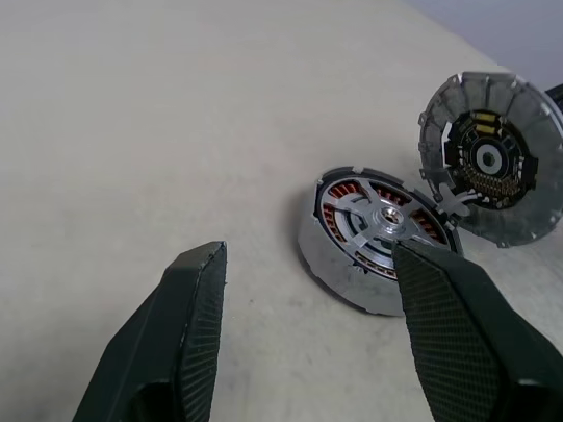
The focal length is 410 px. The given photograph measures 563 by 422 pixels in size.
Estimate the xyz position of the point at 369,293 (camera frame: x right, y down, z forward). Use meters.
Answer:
(0.043, 0.040, 0.202)

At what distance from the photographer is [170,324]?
6.7 cm

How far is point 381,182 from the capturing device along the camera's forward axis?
0.257 m

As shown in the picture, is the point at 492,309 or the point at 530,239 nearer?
the point at 492,309

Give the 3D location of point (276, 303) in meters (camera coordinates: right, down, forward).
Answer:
(-0.003, 0.046, 0.203)

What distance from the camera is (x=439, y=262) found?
0.084m

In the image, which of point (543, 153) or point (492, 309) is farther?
point (543, 153)

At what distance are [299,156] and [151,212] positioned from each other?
0.124 m

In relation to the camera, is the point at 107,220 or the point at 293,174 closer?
the point at 107,220

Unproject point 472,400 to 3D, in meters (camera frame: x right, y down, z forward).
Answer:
(0.031, 0.030, 0.066)

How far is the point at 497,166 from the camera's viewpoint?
0.723 ft

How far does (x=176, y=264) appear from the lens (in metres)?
0.082

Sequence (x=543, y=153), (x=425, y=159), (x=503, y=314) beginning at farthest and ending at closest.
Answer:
(x=425, y=159) → (x=543, y=153) → (x=503, y=314)

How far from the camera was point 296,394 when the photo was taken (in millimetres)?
172

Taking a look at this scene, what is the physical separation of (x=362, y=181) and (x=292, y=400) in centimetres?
13.3

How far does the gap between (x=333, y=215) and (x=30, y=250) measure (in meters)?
0.147

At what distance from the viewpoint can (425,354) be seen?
8.6cm

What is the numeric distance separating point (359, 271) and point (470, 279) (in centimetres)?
12.2

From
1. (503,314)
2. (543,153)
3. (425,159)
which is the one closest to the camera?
(503,314)

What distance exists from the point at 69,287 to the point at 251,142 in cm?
16.4

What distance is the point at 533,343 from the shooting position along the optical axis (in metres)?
0.063

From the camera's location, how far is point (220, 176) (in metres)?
0.258

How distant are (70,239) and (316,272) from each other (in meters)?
0.121
